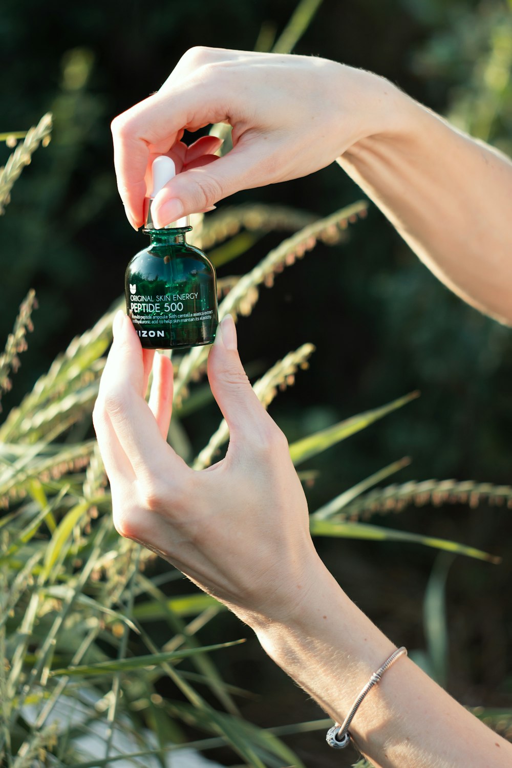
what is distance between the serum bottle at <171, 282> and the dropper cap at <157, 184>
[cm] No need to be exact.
Around 4 cm.
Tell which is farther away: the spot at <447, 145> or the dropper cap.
The spot at <447, 145>, by depth.
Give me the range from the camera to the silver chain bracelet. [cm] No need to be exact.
Approximately 46 cm.
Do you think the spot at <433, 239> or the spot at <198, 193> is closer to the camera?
The spot at <198, 193>.
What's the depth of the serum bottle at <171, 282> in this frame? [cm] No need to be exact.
The camera is 49 cm from the serum bottle at <171, 282>.
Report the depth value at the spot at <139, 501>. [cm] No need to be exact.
It's about 44 cm away.
